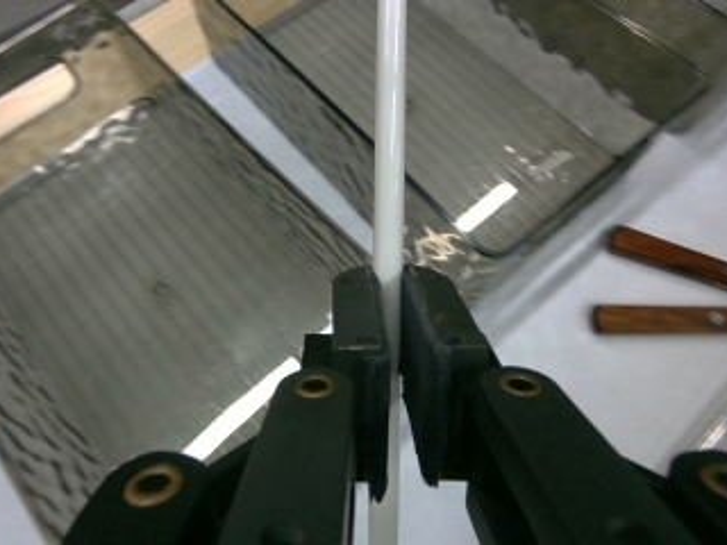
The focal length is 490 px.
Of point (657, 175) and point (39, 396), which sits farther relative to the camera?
point (657, 175)

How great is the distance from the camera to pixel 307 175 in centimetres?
31.0

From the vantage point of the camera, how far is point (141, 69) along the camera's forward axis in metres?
0.294

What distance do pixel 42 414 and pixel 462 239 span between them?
207 millimetres

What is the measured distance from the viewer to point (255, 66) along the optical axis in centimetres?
28.6

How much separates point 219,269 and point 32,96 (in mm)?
148

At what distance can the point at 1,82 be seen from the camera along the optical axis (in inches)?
10.22

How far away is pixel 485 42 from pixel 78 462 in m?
0.349

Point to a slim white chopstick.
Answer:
[389,146]

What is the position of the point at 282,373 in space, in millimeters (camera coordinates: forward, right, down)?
(259, -43, 53)

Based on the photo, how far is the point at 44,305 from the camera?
0.274 m

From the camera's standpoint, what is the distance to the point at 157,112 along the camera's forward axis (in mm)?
324

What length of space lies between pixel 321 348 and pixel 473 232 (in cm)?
22.0

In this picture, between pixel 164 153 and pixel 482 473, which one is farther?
pixel 164 153

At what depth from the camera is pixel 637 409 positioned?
0.836ft

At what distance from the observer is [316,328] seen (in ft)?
0.880

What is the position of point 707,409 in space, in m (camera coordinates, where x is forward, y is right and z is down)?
(0.255, 0.175, 0.070)

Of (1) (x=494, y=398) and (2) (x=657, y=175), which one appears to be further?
(2) (x=657, y=175)
